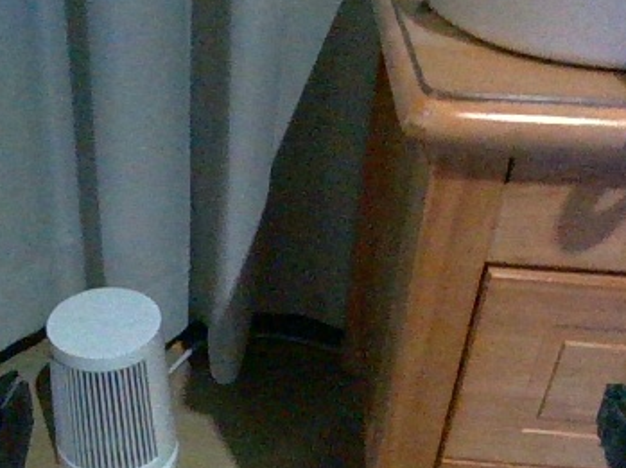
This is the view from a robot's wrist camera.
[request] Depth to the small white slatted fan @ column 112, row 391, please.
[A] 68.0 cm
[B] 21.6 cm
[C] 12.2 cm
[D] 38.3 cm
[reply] A
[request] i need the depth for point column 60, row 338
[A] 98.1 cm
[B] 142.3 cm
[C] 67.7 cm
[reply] C
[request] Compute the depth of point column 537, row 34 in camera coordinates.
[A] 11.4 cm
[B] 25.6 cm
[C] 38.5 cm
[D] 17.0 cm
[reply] C
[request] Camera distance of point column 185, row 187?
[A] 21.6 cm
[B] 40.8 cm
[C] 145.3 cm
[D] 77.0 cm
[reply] D
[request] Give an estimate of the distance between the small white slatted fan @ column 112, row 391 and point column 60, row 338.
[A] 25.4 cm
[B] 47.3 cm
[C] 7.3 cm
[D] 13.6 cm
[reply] C
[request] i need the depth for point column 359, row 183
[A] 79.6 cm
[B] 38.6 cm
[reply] A
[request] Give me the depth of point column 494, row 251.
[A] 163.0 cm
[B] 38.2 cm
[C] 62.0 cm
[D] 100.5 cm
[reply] B
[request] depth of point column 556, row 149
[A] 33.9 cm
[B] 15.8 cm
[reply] A
